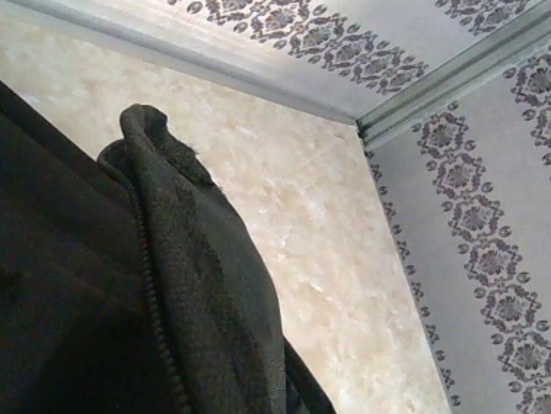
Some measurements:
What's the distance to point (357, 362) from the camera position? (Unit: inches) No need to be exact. 22 in
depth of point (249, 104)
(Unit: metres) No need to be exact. 0.61 m
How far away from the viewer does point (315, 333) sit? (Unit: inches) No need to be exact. 21 in
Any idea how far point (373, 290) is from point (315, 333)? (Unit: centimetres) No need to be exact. 13 cm
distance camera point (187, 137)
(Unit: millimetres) 513 mm
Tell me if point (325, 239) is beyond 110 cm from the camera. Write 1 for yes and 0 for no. 0
